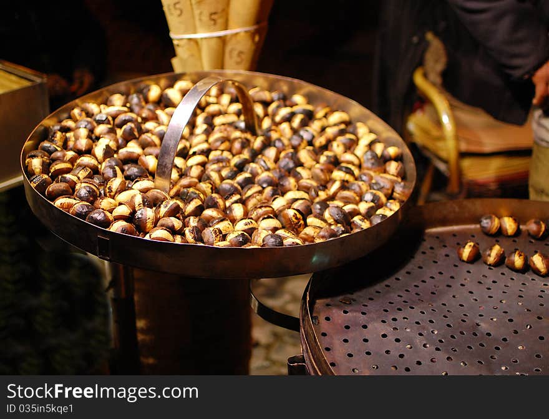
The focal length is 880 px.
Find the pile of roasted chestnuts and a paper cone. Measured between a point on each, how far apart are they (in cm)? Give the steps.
Pile of roasted chestnuts: at (218, 170), depth: about 117.1 cm
Paper cone: at (244, 49), depth: about 135.2 cm
Gap in the image plane: about 19.6 cm
Depth gap = 135.2 - 117.1 = 18.1 cm
Total distance = sqrt(gap in the image plane^2 + depth gap^2) = sqrt(19.6^2 + 18.1^2) = 26.7 cm
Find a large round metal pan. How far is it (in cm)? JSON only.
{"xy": [211, 255], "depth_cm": 96.5}
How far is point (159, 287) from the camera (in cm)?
124.9
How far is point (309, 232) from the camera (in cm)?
106.2
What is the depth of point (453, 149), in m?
1.811
